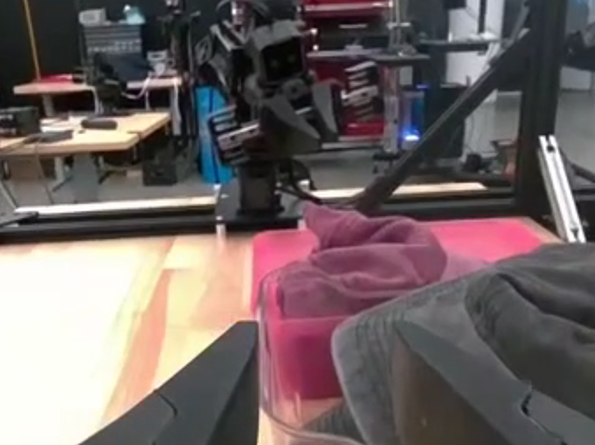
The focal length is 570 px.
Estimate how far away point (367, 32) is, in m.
4.084
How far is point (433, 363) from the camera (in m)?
0.083
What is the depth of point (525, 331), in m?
0.261
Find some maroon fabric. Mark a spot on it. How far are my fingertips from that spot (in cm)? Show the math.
Where the fingertips would meet: pixel (328, 352), depth ≈ 11.0 cm
Maroon fabric: pixel (379, 257), depth ≈ 41.7 cm
Ahead = object depth − fingertip depth = 41.7 − 11.0 = 30.7 cm
Right of the fingertips ≈ 6.5 cm
Down from the fingertips ≈ -1.5 cm
Total distance = √(ahead² + right² + down²) = √(30.7² + 6.5² + (-1.5)²) = 31.4 cm
